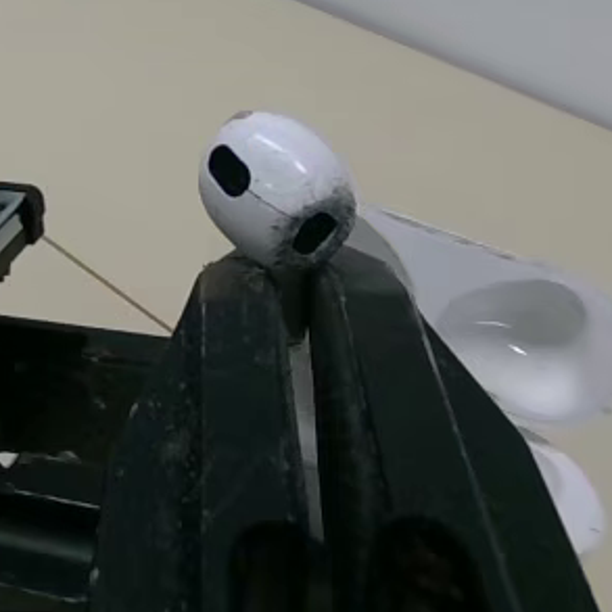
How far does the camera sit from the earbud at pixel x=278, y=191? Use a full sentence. The earbud at pixel x=278, y=191 has a depth from the camera of 8.7 centimetres.
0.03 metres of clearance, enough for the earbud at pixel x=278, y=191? yes
